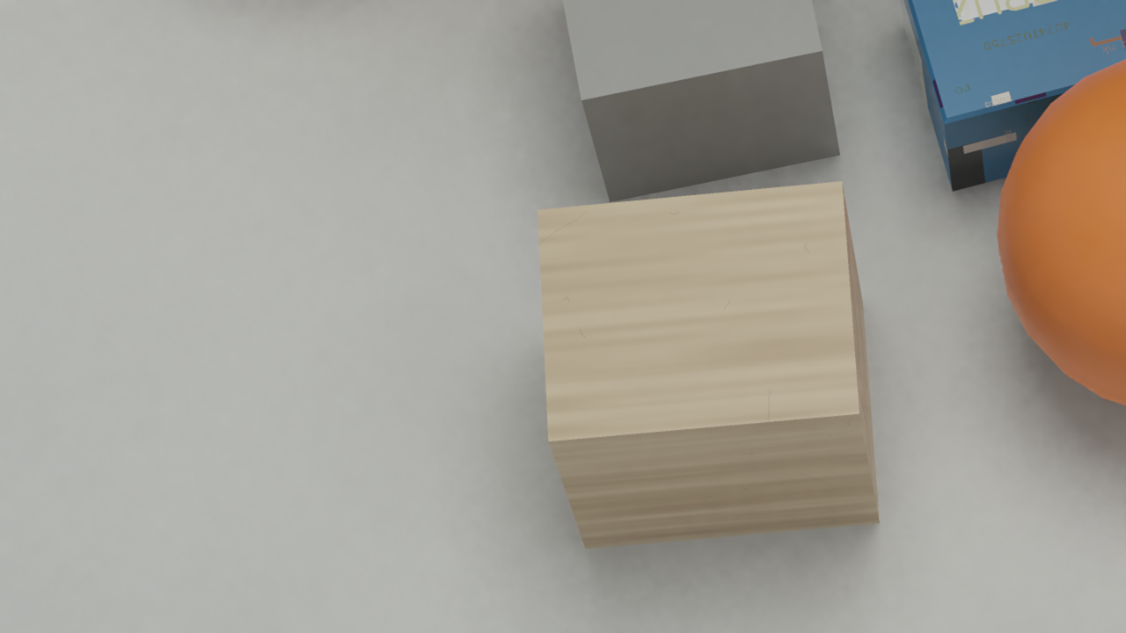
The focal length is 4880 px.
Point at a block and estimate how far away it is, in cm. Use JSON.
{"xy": [707, 365], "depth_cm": 91.4}
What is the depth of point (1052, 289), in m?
0.921
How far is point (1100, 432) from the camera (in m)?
0.960
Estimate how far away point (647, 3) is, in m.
0.956
